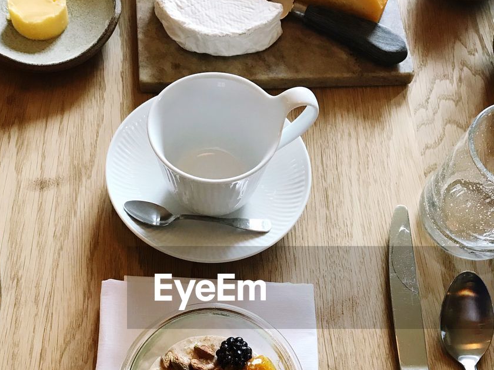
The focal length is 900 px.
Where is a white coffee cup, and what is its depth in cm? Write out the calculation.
Location: (222, 136)
Endpoints: (160, 166), (313, 94)
Size in pixels = √((313 - 160)² + (166 - 94)²) = 169 px
Real size ≈ 11.3 cm
Distance = focal length · real size / size in pixels = 900 · 11.3 / 169 = 60.2 cm
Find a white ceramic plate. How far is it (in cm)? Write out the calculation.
Location: (203, 236)
Endpoints: (106, 179), (300, 215)
Size in pixels = √((300 - 106)² + (215 - 179)²) = 197 px
Real size ≈ 13.6 cm
Distance = focal length · real size / size in pixels = 900 · 13.6 / 197 = 62.1 cm
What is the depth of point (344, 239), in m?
0.629
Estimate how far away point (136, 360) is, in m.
0.544
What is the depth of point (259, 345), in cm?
56.1
